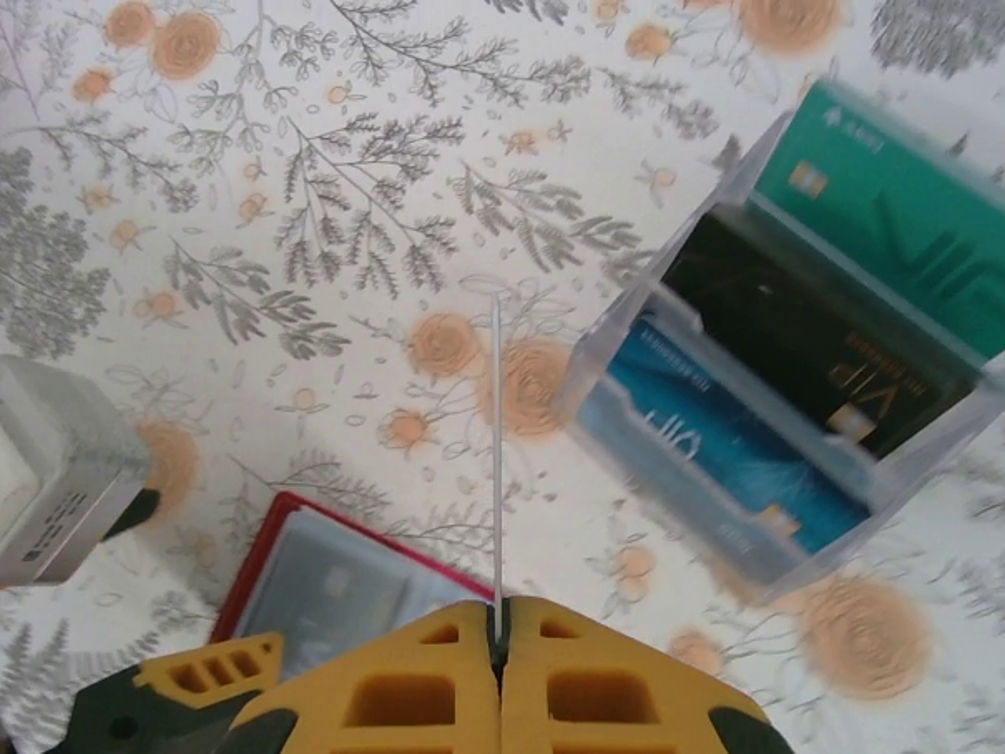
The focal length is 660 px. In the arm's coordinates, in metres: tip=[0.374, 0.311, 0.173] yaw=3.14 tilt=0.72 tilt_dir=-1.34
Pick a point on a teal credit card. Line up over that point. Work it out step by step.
Teal credit card: pixel (939, 233)
Spot straight below the gripper: (587, 587)
Offset right in the image: about 0.108 m
Offset up in the image: about 0.097 m
Image right, in the arm's axes = (cos(yaw), sin(yaw)) = (cos(3.14), sin(3.14)) = (-1.000, 0.002)
Image up, in the arm's axes = (-sin(yaw), cos(yaw)) = (-0.002, -1.000)
Move = offset right * image right + offset up * image up = 0.108 * (-1.000, 0.002) + 0.097 * (-0.002, -1.000) = (-0.108, -0.097) m
New position = tip + move = (0.374, 0.311) + (-0.108, -0.097) = (0.266, 0.214) m
Length of the move = sqrt((-0.108)^2 + (-0.097)^2) = 0.145 m
Lined up already (within 0.02 m)? 0.145 >= 0.02, so no
